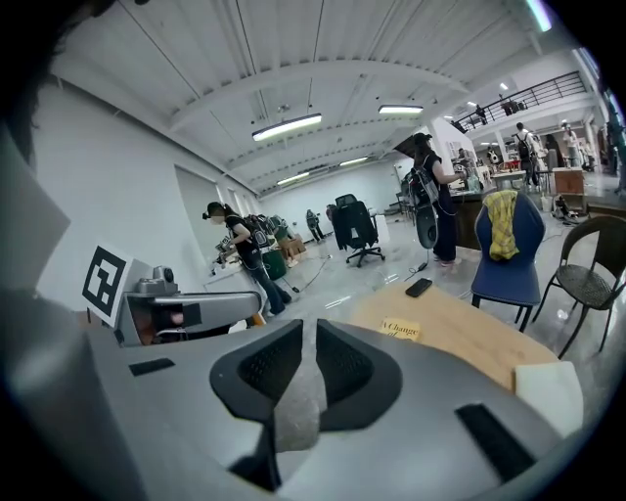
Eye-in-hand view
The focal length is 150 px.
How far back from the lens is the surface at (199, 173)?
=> It's about 2080 mm away.
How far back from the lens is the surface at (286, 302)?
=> It's about 1969 mm away.
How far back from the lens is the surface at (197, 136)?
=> It's about 1631 mm away.
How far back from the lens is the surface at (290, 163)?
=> It's about 4267 mm away.
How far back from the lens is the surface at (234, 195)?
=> It's about 3604 mm away.
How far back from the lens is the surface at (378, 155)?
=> It's about 4539 mm away.
